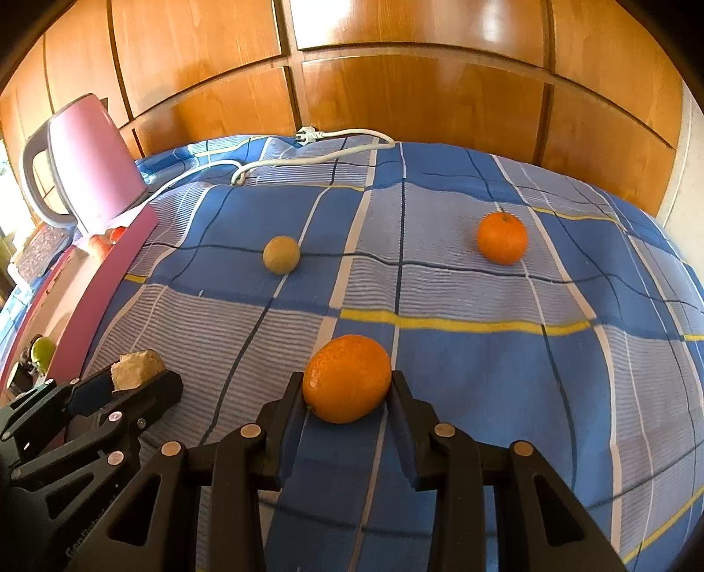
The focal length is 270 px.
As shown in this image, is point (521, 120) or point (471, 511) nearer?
point (471, 511)

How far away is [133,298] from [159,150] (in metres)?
0.44

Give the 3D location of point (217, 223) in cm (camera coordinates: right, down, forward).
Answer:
(-12.2, -7.9, 22.8)

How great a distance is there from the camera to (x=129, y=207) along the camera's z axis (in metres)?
0.30

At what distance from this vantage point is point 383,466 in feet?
0.32

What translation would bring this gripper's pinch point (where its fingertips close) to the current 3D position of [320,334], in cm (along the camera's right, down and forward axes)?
(-1.5, -2.2, 1.8)

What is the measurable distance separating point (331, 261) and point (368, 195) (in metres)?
0.09

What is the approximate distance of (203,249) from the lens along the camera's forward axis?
21.0cm

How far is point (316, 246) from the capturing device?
0.19 metres

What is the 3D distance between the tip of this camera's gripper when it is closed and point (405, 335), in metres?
0.04

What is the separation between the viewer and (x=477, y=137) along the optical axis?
31.4 centimetres

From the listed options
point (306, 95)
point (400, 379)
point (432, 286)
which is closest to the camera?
point (400, 379)

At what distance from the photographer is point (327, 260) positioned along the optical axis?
0.18 meters

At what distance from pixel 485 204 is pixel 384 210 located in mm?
102

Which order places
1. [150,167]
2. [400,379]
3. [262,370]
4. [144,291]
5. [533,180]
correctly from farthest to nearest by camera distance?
[150,167] → [533,180] → [144,291] → [262,370] → [400,379]

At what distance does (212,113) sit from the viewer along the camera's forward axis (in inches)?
13.37

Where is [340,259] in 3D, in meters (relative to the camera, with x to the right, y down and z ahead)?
(-0.004, -0.032, 0.184)

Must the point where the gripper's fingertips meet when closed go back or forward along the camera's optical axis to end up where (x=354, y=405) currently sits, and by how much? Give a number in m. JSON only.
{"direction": "back", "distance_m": 0.030}

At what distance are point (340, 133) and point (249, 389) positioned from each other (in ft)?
1.16

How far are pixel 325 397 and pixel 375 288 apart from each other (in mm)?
83

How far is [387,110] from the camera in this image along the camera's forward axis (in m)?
0.32

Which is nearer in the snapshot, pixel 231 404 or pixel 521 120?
pixel 231 404

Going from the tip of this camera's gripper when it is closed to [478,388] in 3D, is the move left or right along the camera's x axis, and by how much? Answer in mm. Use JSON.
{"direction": "right", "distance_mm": 64}

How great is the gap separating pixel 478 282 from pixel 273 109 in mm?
401

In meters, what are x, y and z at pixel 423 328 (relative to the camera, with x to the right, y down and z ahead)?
(0.042, 0.012, 0.143)

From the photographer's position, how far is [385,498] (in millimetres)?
88

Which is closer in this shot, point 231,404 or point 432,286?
point 231,404
